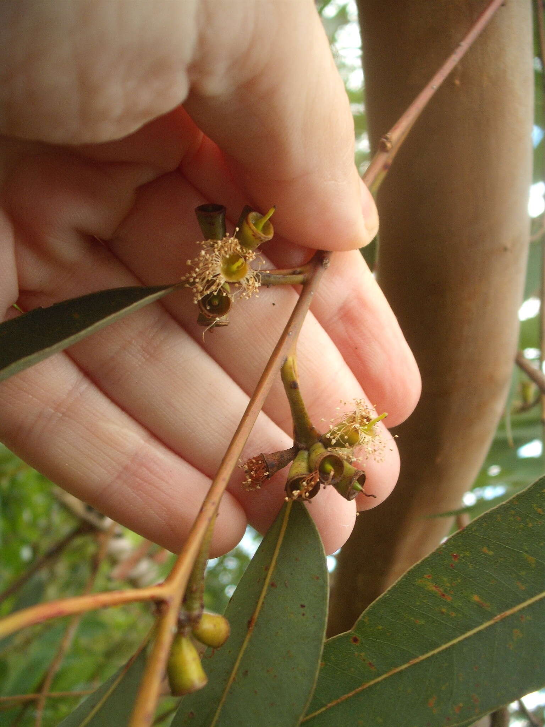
Query: I'm wondering how far the pale flower cluster at pixel (213,267) is from the dried capsule at pixel (254,228). Give it in meters.
Result: around 0.012 m
Query: Please tell me the depth of the dried capsule at pixel (254,228) as seen from the camera. Give it in meters.
Result: around 0.167 m
Query: Figure out the length of the pale flower cluster at pixel (213,267). Give it in meters.
Result: around 0.015 m
Query: Compare the depth of the green gum nut at pixel (185,667) and the pale flower cluster at pixel (213,267); which is closer to the camera?
Result: the green gum nut
